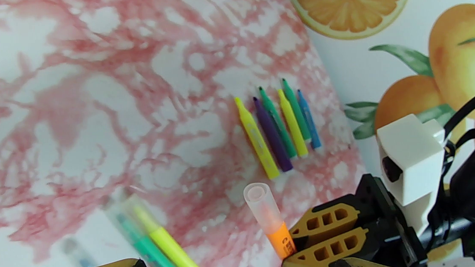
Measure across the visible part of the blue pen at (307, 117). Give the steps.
True size ≈ 11.4 cm
Edges: (299, 89), (317, 147)
Size in the image = √((317 − 299)² + (147 − 89)²) = 61 px
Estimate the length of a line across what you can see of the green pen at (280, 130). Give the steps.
True size ≈ 11.8 cm
Edges: (259, 87), (294, 156)
Size in the image = √((294 − 259)² + (156 − 87)²) = 77 px
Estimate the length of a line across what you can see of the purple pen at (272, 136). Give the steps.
True size ≈ 11.7 cm
Edges: (254, 96), (288, 170)
Size in the image = √((288 − 254)² + (170 − 96)²) = 81 px
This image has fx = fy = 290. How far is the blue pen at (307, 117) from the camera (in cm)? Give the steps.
Distance from the camera = focal length × true size ÷ size in the image = 290 × 11.4 ÷ 61 = 54.2 cm
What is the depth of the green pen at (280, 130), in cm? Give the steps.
Distance from the camera = focal length × true size ÷ size in the image = 290 × 11.8 ÷ 77 = 44.4 cm
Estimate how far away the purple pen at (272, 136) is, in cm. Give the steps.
Distance from the camera = focal length × true size ÷ size in the image = 290 × 11.7 ÷ 81 = 41.9 cm
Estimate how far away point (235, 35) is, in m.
0.455
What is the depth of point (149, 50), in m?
0.308
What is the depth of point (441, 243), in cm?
19.9
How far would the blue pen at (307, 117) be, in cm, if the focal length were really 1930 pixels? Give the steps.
Distance from the camera = focal length × true size ÷ size in the image = 1930 × 11.4 ÷ 61 = 360.7 cm
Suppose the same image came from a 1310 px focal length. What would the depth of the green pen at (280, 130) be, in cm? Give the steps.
Distance from the camera = focal length × true size ÷ size in the image = 1310 × 11.8 ÷ 77 = 200.8 cm
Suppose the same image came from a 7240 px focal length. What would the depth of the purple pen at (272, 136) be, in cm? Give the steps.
Distance from the camera = focal length × true size ÷ size in the image = 7240 × 11.7 ÷ 81 = 1045.8 cm
